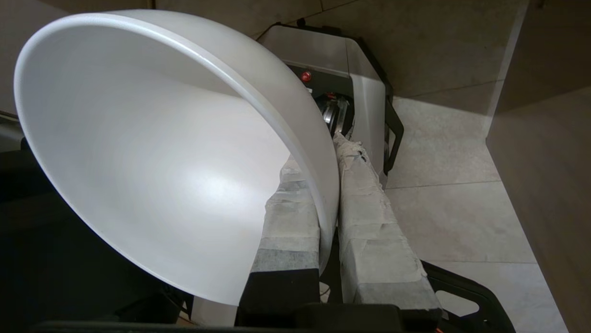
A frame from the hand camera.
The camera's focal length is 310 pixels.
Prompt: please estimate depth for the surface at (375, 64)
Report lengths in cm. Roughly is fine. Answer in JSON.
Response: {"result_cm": 79}

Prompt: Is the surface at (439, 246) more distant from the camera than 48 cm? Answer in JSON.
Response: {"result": true}

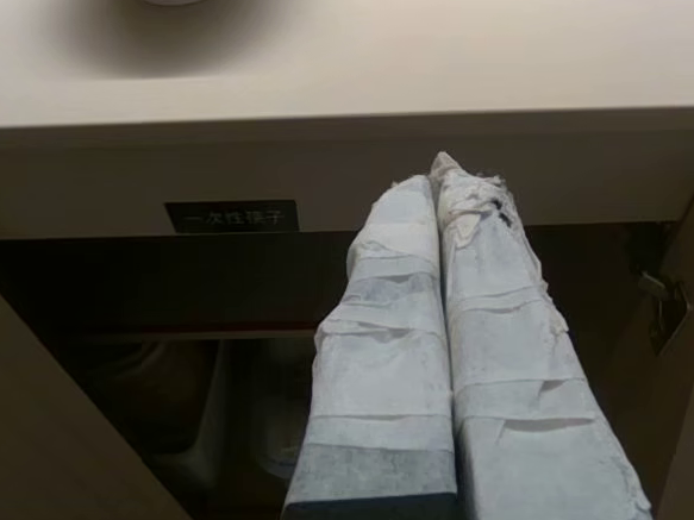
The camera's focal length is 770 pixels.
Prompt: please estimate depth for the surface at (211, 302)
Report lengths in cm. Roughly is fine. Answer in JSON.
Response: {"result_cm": 72}

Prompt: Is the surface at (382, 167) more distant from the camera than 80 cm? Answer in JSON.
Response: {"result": false}

